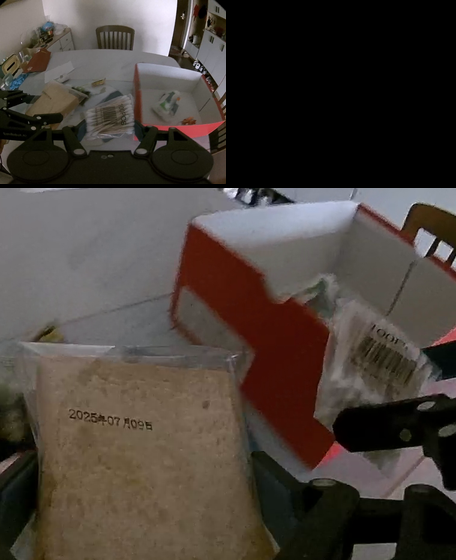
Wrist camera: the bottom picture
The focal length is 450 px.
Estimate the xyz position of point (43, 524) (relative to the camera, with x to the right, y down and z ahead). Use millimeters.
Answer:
(-52, 45, 118)

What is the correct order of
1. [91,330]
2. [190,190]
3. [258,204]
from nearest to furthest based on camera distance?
1. [91,330]
2. [190,190]
3. [258,204]

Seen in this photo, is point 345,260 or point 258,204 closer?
point 345,260

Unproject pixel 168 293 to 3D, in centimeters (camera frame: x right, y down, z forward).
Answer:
(-6.3, -8.5, 47.2)

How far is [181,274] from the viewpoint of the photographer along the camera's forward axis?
39.9cm

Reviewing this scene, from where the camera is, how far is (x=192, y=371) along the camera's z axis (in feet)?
0.557

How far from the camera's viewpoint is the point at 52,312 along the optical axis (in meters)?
0.402

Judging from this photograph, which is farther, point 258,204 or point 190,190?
point 258,204

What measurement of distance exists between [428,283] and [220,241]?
28.9 cm

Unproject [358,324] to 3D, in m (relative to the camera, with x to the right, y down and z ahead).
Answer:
(0.067, -0.024, 0.223)

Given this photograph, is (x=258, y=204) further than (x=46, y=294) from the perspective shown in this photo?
Yes

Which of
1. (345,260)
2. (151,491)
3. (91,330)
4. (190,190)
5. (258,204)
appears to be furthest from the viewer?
(258,204)

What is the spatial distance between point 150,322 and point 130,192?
0.315m

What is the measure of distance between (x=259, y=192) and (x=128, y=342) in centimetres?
244.2

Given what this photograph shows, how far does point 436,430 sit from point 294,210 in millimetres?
371

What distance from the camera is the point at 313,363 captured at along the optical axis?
318mm

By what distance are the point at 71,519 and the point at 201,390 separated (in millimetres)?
68

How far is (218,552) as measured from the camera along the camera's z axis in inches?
5.04

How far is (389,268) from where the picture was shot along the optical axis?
0.531m

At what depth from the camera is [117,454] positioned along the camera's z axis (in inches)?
5.45

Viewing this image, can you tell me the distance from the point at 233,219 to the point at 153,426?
0.302 metres

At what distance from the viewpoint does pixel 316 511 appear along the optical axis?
95 mm

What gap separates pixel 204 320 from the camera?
0.399 metres
